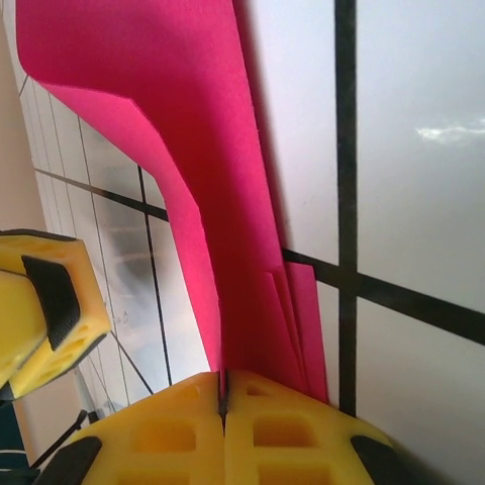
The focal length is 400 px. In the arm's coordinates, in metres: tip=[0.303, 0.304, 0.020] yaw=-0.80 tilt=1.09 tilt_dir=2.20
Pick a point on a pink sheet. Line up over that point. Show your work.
Pink sheet: at (150, 70)
Spot straight below the gripper: (260, 380)
Gap right in the picture ≈ -0.027 m
Gap up in the picture ≈ 0.072 m
Picture right, in the arm's axes = (cos(yaw), sin(yaw)) = (cos(-0.80), sin(-0.80)) = (0.697, -0.717)
Picture up, in the arm's axes = (-sin(yaw), cos(yaw)) = (0.717, 0.697)
Move = gap right · picture right + gap up · picture up = -0.027 · (0.697, -0.717) + 0.072 · (0.717, 0.697) = (0.033, 0.070) m
New position = tip + move = (0.303, 0.304) + (0.033, 0.070) = (0.336, 0.374) m
Distance to move = √(0.033² + 0.070²) = 0.077 m
Lined up before the move (within 0.02 m)? 0.077 ≥ 0.02, so no
